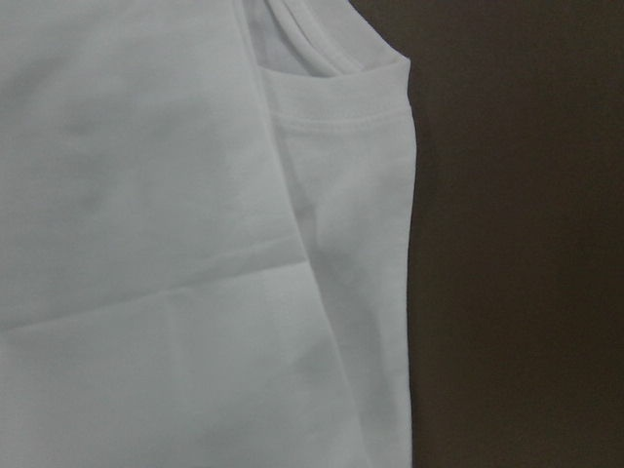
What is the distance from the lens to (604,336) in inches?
8.30

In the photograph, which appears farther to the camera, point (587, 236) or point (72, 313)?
point (587, 236)

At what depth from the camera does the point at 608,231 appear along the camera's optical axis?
0.708 feet

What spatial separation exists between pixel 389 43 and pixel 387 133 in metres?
0.046

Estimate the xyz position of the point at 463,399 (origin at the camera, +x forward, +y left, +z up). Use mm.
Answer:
(204, -68, -75)

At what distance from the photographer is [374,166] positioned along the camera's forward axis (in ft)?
0.680

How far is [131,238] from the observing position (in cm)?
19.9

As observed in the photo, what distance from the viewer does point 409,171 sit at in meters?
0.208

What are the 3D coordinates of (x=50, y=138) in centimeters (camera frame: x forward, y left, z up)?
(20.1, 11.8, 4.2)

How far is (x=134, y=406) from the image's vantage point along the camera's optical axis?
191mm

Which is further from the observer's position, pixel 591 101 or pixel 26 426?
pixel 591 101

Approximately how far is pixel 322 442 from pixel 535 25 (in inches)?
8.80

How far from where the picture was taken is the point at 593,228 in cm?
21.5

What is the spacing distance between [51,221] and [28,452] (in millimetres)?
97

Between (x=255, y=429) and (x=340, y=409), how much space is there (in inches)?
1.49

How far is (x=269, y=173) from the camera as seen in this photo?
204 millimetres

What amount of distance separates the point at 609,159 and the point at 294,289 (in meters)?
0.166

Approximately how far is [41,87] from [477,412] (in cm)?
24.6

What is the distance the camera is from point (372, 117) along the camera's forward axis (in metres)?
0.209

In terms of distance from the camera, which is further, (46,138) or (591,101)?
(591,101)

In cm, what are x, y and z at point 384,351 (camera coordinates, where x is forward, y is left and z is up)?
(20.2, -3.2, -5.3)
